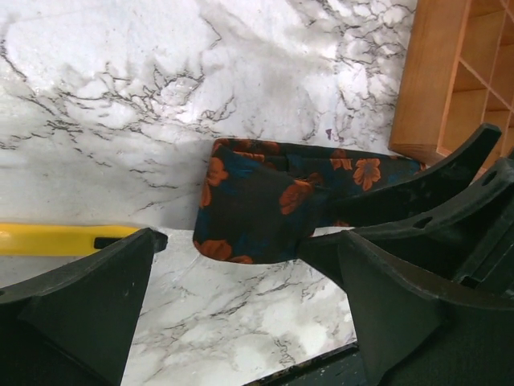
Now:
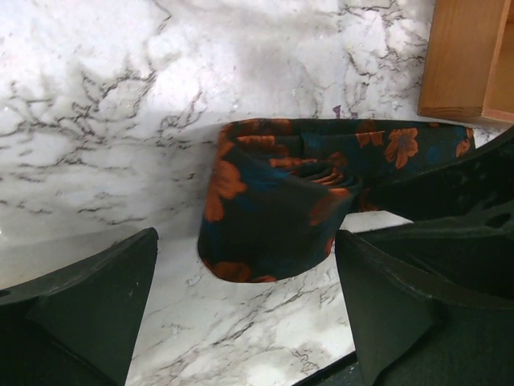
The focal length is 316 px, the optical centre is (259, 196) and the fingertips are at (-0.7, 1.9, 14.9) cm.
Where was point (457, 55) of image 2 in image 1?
[419, 106]
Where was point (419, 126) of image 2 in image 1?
[381, 157]
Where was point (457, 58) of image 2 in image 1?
[419, 108]
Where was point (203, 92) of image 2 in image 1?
[235, 97]
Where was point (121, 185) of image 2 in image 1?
[165, 156]
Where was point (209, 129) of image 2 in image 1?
[235, 126]
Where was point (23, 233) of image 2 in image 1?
[87, 179]
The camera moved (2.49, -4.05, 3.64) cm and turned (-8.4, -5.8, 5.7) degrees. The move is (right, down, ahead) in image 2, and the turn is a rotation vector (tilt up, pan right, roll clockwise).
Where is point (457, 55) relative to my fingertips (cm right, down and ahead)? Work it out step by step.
Same point in image 1: (419, 106)
Lens distortion: small
Without the rotation = (419, 106) rotated by (8.4, 5.8, -5.7) degrees = (459, 26)
Parallax in y = 26 - 55 = -29 px
Pixels from centre = 26 - 196 = -170 px
Depth = (focal length × move down - pixels from centre × move ahead) / parallax = (316 × (-4.05) - (-170) × 3.64) / (-29) = (-1279.8 - (-618.8)) / (-29) = -661 / (-29) = 22.8 cm
Right of the camera ≈ 14.5 cm
Down from the camera ≈ -10.3 cm
From the fingertips = (right, down, depth) - fingertips = (14.5, -10.3, 22.8) - (-0.7, 1.9, 14.9) = (15.2, -12.2, 7.9) cm
Would closing now pinch that exact spot? no
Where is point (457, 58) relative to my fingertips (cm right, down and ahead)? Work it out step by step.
Same point in image 1: (419, 108)
Lens distortion: small
Without the rotation = (419, 108) rotated by (8.4, 5.8, -5.7) degrees = (459, 29)
Parallax in y = 29 - 58 = -29 px
Pixels from centre = 29 - 196 = -167 px
Depth = (focal length × move down - pixels from centre × move ahead) / parallax = (316 × (-4.05) - (-167) × 3.64) / (-29) = (-1279.8 - (-607.88)) / (-29) = -671.92 / (-29) = 23.2 cm
Right of the camera ≈ 14.7 cm
Down from the camera ≈ -10.3 cm
From the fingertips = (right, down, depth) - fingertips = (14.7, -10.3, 23.2) - (-0.7, 1.9, 14.9) = (15.4, -12.2, 8.3) cm
Would closing now pinch that exact spot? no
